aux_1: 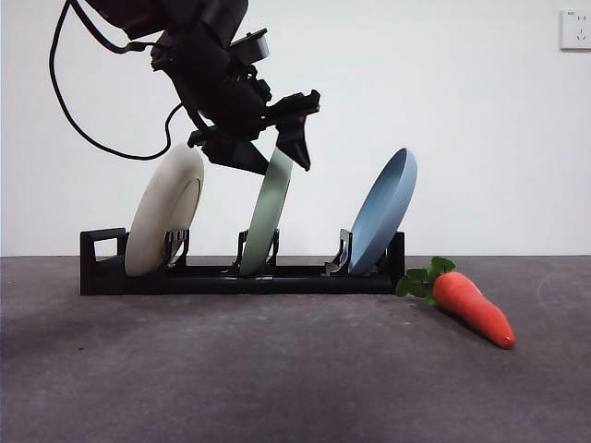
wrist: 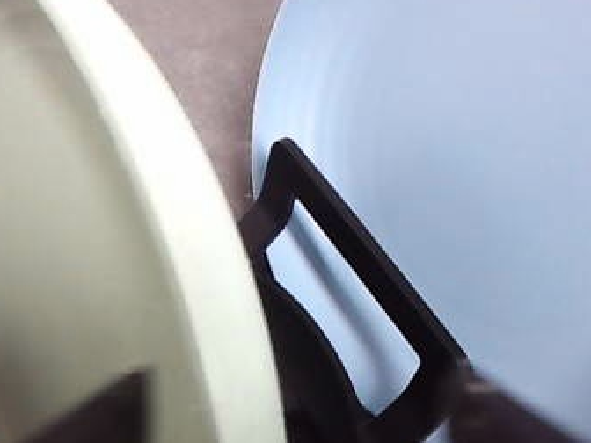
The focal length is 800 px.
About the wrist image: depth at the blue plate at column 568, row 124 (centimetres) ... 24.9
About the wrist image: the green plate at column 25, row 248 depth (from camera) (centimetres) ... 18.1
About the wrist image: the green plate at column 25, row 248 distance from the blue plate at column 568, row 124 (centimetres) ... 16.5
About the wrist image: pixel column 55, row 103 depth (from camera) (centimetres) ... 15.6
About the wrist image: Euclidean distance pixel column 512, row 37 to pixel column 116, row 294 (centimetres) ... 16.8
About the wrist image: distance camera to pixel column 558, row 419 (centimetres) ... 24.7
